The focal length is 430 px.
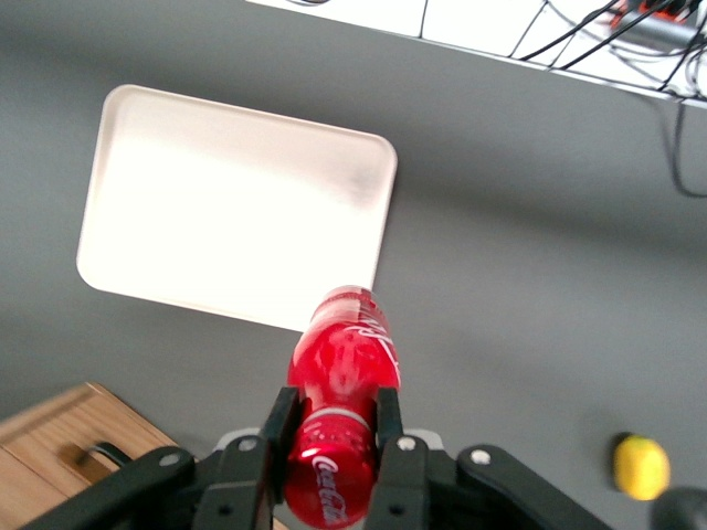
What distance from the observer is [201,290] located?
0.555 meters

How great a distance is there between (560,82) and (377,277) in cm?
34.5

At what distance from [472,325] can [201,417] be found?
37.9cm

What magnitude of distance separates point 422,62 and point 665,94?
1.048 feet

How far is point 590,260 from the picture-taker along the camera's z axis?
554 mm

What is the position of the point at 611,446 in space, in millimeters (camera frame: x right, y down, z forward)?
(340, 244, 568)

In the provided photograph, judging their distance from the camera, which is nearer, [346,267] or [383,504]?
[383,504]

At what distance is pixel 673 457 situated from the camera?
568mm

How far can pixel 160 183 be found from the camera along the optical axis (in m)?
0.548

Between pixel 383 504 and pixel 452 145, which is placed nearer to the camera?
pixel 383 504

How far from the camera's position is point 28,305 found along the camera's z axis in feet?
1.824

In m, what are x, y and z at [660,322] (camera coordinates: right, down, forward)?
(0.400, 0.076, 0.559)

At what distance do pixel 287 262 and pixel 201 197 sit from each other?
0.140m

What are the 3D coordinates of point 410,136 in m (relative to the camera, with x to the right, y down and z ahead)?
(0.066, -0.166, 0.545)

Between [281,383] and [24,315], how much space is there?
1.150 feet

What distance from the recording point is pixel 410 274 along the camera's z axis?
0.555m

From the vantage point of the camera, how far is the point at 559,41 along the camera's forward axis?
0.545 meters

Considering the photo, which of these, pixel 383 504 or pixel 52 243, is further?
pixel 52 243

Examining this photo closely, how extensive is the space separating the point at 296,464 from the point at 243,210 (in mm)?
473

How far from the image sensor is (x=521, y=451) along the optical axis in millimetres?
568

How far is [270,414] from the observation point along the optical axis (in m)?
0.131
